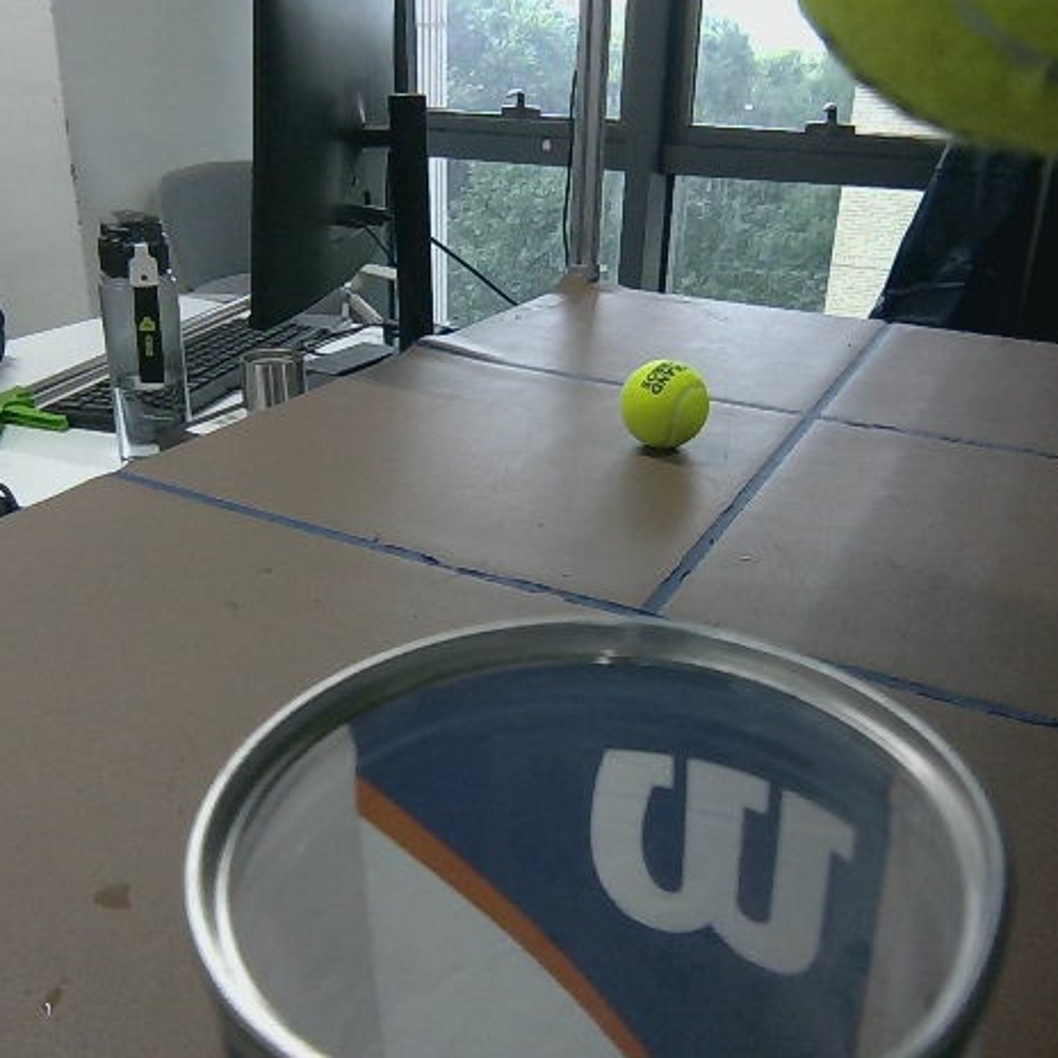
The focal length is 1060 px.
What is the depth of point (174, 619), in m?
0.558
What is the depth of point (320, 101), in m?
1.040
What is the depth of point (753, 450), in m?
0.823
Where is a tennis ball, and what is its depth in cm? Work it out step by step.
Location: (662, 397)
Edge pixels: (664, 359), (664, 448)
Span in the image = 448 - 359 = 89 px
Actual span ≈ 6.7 cm
Depth = focal length · actual span / span in the image = 1060 · 6.7 / 89 = 79.8 cm
